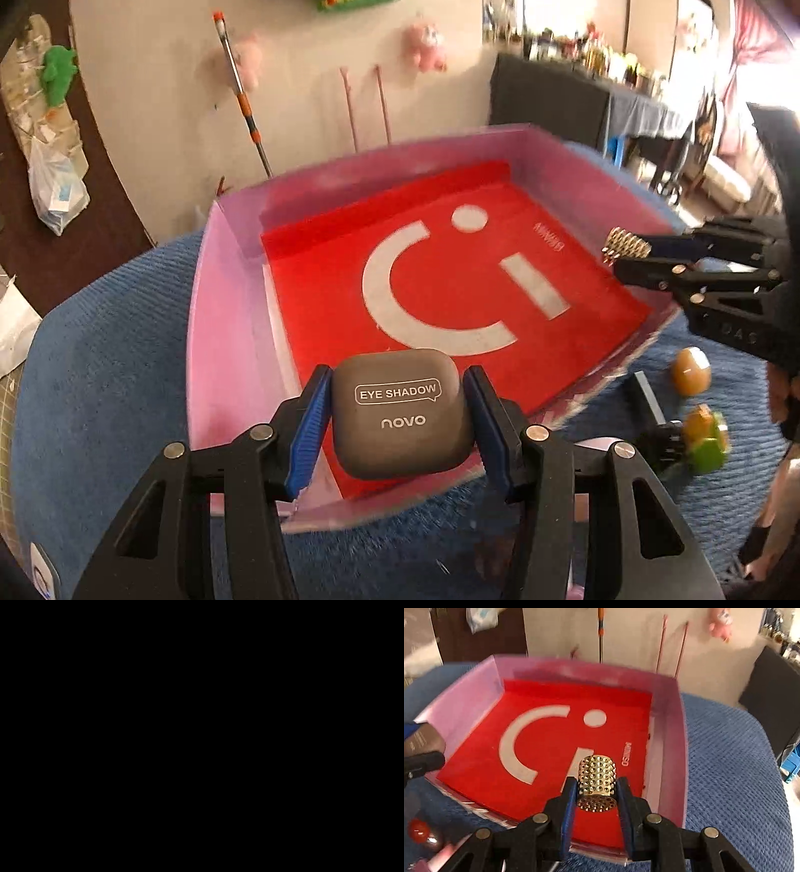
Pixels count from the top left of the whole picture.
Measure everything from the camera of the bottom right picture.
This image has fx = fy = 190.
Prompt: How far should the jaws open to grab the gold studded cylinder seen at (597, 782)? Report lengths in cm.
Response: 2 cm wide.

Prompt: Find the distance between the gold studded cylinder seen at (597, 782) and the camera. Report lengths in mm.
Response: The camera is 113 mm from the gold studded cylinder seen at (597, 782).

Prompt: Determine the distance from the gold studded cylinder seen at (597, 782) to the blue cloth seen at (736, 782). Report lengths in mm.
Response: The distance is about 214 mm.

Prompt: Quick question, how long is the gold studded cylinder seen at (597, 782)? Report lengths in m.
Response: I'd say 0.04 m.

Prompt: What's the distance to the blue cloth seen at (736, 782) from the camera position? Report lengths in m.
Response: It's about 0.20 m away.

